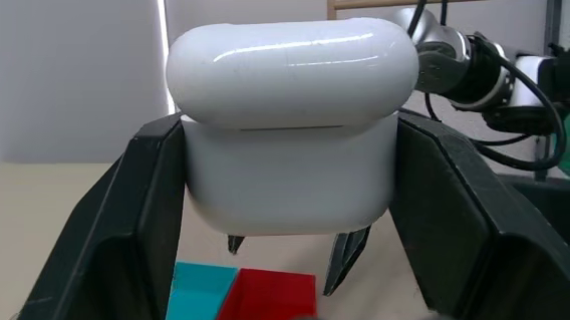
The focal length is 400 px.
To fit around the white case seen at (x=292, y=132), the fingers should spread 2 inches.
